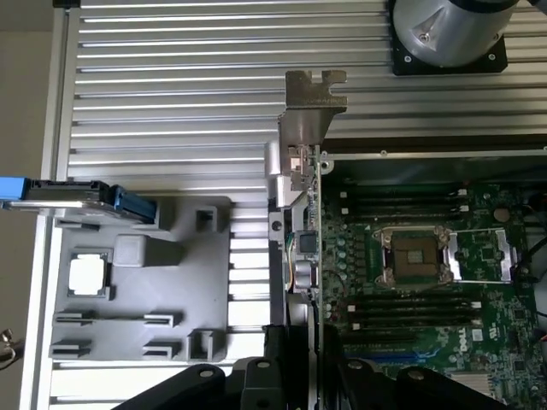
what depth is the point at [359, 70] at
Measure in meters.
About 0.480 m
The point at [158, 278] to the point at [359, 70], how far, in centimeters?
About 39.8 cm
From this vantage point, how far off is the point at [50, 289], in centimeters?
About 43.7 cm
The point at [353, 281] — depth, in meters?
About 0.412 m
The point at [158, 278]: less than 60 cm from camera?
Yes
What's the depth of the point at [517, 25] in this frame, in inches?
About 19.1 in
